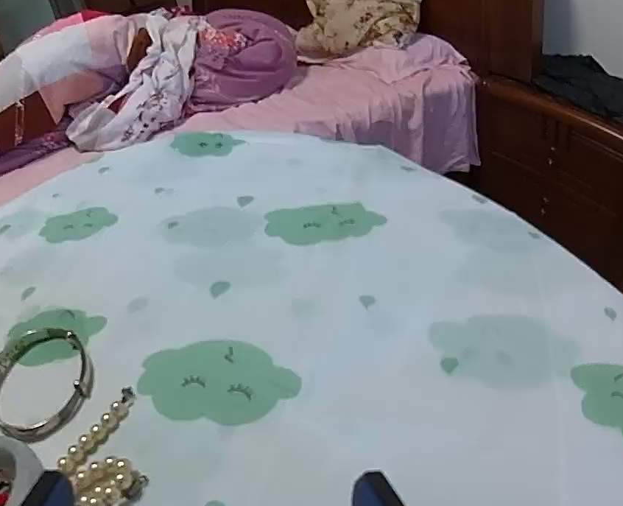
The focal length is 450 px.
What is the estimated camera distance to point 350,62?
51.31 inches

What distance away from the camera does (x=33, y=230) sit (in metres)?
0.311

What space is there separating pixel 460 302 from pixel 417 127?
3.239ft

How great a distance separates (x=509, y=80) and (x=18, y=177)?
1337 mm

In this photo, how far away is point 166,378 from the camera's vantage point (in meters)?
0.180

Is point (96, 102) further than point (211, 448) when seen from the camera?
Yes

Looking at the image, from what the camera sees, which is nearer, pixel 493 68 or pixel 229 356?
pixel 229 356

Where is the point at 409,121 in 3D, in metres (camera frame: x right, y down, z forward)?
(0.252, -0.333, 1.086)

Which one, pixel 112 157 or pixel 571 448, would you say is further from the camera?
pixel 112 157

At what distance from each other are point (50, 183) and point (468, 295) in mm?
375

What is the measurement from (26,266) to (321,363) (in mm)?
225

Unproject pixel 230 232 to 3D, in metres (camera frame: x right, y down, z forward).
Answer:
(-0.048, -0.013, 0.268)

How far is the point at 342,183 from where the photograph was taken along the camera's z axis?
0.301m

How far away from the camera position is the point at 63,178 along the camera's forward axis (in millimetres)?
384

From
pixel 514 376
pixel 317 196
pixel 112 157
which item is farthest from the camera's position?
pixel 112 157

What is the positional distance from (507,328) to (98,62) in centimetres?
110.6

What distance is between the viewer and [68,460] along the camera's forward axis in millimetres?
144

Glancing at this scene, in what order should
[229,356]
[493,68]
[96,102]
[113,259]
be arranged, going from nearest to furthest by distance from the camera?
[229,356] → [113,259] → [96,102] → [493,68]

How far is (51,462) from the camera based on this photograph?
0.145m

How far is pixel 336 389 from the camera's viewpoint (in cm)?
16.8

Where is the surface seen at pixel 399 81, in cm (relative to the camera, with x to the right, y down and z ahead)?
(25.4, -47.1, 115.7)

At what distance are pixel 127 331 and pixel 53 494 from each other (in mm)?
134

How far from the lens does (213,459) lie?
146 millimetres
